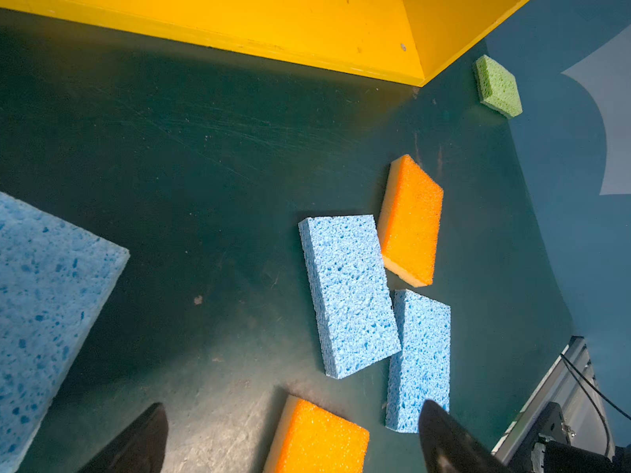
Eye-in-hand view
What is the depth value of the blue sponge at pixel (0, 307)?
~10.4 cm.

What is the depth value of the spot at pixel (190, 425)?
~14.6 cm.

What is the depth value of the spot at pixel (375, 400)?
~23.2 cm.

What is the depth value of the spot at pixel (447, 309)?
~29.5 cm.

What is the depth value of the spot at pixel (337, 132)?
~27.4 cm.

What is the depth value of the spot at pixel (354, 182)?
~27.4 cm.

